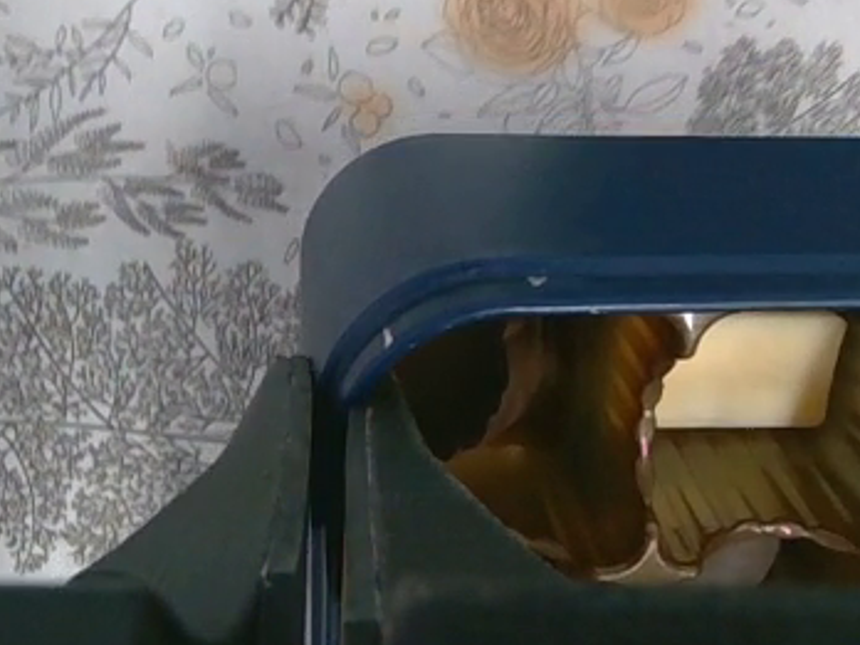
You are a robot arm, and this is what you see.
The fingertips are 0.141 meters off the table.
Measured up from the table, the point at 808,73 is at 0.000 meters.
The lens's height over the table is 0.289 meters.
